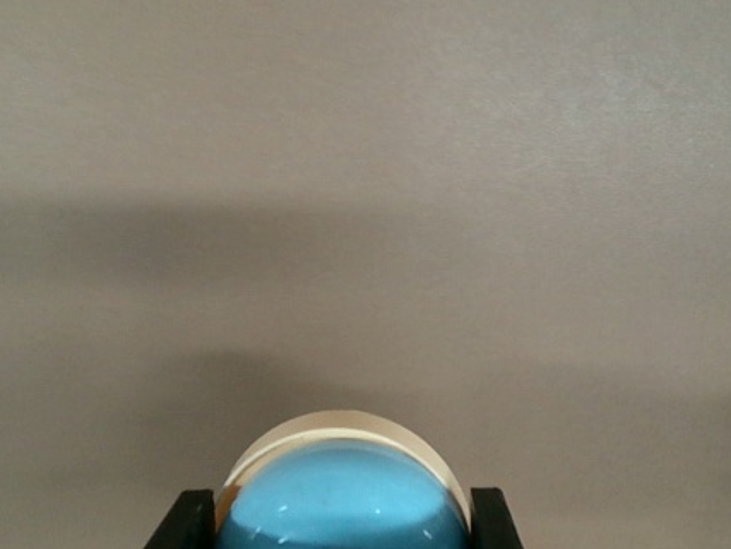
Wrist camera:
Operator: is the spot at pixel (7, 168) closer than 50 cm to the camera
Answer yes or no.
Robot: yes
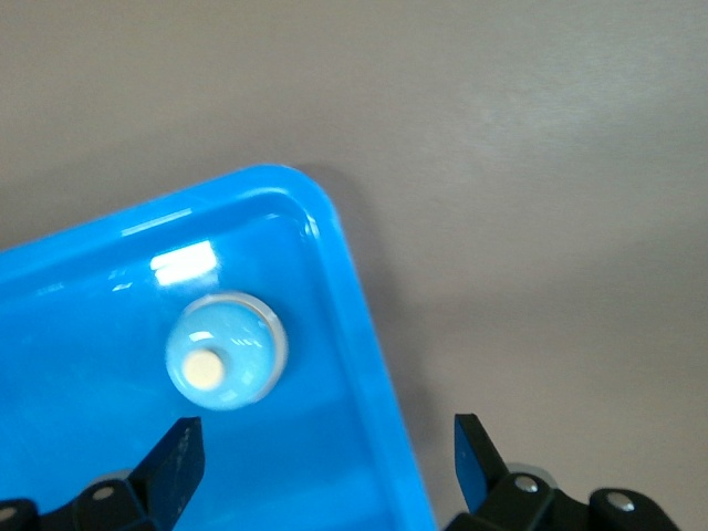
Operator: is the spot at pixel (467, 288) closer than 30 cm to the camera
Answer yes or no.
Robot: yes
